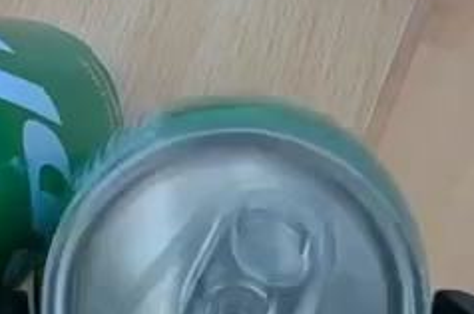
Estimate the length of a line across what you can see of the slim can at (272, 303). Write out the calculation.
Physical span ~ 5.5 cm
Edge pixels: (42, 303), (429, 303)
Apparent span = 429 - 42 = 387 px
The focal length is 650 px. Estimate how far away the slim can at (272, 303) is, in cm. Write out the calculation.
Depth = focal length * physical span / apparent span = 650 * 5.5 / 387 = 9.2 cm
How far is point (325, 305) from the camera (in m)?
0.090
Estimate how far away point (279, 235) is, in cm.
8.9
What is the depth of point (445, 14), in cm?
35.1
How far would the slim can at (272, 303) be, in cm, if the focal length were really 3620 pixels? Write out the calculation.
Depth = focal length * physical span / apparent span = 3620 * 5.5 / 387 = 51.4 cm
